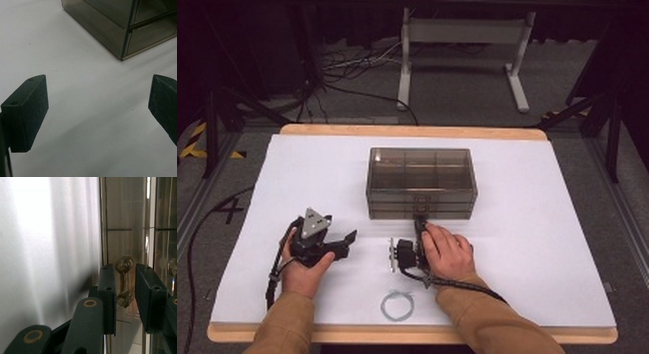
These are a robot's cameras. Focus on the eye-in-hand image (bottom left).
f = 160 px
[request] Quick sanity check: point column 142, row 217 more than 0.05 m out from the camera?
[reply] Yes.
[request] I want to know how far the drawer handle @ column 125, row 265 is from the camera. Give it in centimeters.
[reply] Maybe 9.3 cm.
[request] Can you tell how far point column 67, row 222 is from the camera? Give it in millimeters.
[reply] I'd say 83 mm.
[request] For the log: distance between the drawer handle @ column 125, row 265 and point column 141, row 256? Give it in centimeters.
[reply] I'd say 1.2 cm.
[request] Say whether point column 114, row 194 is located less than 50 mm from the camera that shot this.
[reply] No.
